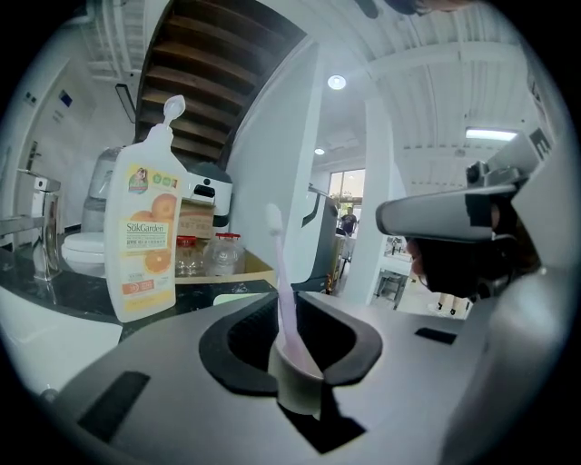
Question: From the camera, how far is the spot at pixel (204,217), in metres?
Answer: 0.766 metres

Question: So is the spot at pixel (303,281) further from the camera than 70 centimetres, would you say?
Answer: Yes

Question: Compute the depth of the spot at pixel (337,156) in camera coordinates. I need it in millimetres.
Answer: 2887 millimetres

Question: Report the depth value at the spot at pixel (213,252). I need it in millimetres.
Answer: 768 millimetres

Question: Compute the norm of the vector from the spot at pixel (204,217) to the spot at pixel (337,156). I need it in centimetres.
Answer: 314.6 centimetres

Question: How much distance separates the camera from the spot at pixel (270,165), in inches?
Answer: 33.6 inches

